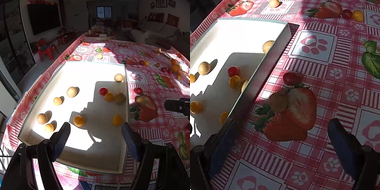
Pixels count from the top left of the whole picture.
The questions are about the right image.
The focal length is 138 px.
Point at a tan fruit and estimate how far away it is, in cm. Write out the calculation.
Pixel: (278, 102)
Edges: (275, 92), (282, 111)
Span in pixels = √((282 - 275)² + (111 - 92)²) = 20 px
True span ≈ 2.6 cm
Distance from the camera = focal length × true span / span in pixels = 138 × 2.6 / 20 = 17.9 cm
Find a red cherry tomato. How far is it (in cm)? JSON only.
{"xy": [290, 78], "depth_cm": 18.7}
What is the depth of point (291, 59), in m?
0.219
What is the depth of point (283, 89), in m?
0.198
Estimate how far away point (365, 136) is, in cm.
13.7
